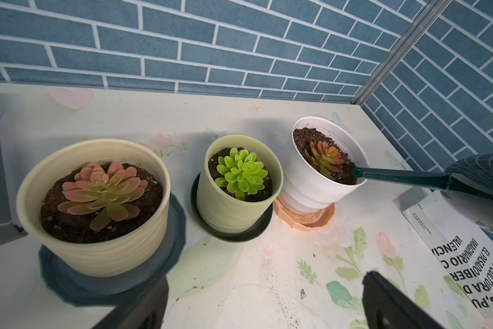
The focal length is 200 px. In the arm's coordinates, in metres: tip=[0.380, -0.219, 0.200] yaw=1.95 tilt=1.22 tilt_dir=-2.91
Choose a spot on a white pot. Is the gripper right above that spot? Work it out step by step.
White pot: pixel (321, 191)
Spot straight below the gripper: (198, 320)
Offset right in the picture ≈ 0.118 m
Offset up in the picture ≈ 0.125 m
Picture right, in the arm's axes = (cos(yaw), sin(yaw)) = (cos(1.95), sin(1.95)) = (-0.370, 0.929)
Picture up, in the arm's axes = (-sin(yaw), cos(yaw)) = (-0.929, -0.370)
Move = offset right × picture right + offset up × picture up = 0.118 × (-0.370, 0.929) + 0.125 × (-0.929, -0.370) = (-0.160, 0.063) m
Target = tip + move = (0.380, -0.219) + (-0.160, 0.063) = (0.220, -0.156) m
Distance to move = √((-0.160)² + 0.063²) = 0.172 m
Lined up (within 0.02 m)? 0.172 ≥ 0.02, so no
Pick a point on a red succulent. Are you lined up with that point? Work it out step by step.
Red succulent: pixel (325, 156)
Spot straight below the gripper: (198, 320)
Offset right in the picture ≈ 0.125 m
Offset up in the picture ≈ 0.173 m
Picture right, in the arm's axes = (cos(yaw), sin(yaw)) = (cos(1.95), sin(1.95)) = (-0.370, 0.929)
Picture up, in the arm's axes = (-sin(yaw), cos(yaw)) = (-0.929, -0.370)
Move = offset right × picture right + offset up × picture up = 0.125 × (-0.370, 0.929) + 0.173 × (-0.929, -0.370) = (-0.207, 0.052) m
Target = tip + move = (0.380, -0.219) + (-0.207, 0.052) = (0.173, -0.167) m
Distance to move = √((-0.207)² + 0.052²) = 0.213 m
Lined up (within 0.02 m)? 0.213 ≥ 0.02, so no
